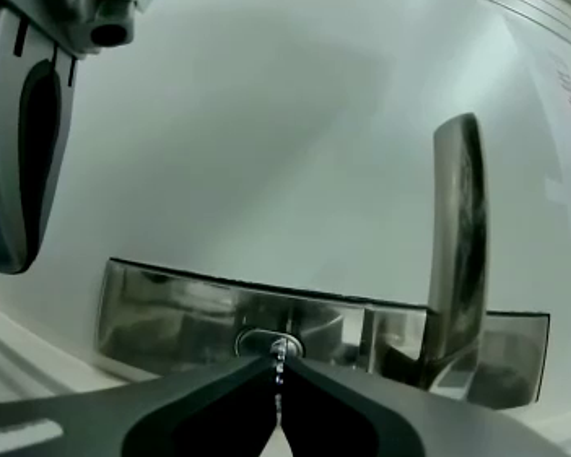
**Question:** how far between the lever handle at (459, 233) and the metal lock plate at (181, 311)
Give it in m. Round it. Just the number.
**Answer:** 0.15

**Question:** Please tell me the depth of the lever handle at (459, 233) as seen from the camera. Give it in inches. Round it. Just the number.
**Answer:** 3

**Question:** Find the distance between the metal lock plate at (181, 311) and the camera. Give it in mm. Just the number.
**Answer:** 144

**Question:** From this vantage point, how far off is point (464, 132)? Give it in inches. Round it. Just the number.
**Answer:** 4

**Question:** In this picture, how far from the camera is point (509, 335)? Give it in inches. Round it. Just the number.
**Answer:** 5

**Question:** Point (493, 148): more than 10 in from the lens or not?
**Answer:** no

